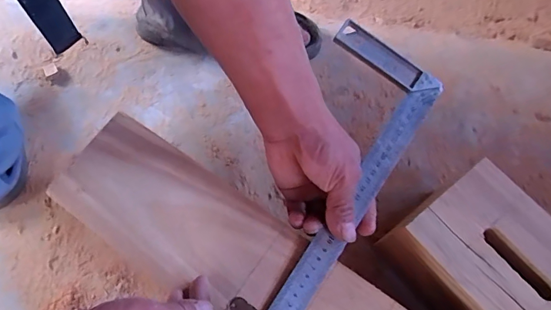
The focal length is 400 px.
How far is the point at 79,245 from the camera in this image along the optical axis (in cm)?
48.5

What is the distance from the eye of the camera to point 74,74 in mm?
580

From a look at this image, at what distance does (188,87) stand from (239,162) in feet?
0.466

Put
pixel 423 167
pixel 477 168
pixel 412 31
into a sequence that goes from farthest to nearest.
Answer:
pixel 412 31
pixel 423 167
pixel 477 168

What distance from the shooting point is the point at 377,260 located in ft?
1.660

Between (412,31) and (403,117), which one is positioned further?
(412,31)

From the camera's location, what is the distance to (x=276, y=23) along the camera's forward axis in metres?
0.304

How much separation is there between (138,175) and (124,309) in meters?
0.167

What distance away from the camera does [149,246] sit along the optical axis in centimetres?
37.6

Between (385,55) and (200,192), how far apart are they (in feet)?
0.781

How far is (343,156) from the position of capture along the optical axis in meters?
0.353

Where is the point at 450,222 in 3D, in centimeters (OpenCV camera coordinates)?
(17.0, 6.7, 40.3)

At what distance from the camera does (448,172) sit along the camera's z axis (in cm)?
54.8

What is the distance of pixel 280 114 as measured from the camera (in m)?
0.344

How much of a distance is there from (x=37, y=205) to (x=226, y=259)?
299mm

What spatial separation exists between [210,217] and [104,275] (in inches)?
7.56

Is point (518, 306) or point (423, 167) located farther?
point (423, 167)

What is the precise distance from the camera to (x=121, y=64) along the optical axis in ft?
1.931

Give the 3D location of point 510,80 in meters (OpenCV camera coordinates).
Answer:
(0.361, -0.115, 0.657)

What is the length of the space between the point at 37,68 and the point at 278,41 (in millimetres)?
449

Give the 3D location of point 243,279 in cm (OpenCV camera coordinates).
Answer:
(-3.1, 11.7, 36.8)

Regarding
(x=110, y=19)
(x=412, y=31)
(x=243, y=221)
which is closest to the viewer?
(x=243, y=221)

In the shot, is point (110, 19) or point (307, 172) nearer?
point (307, 172)
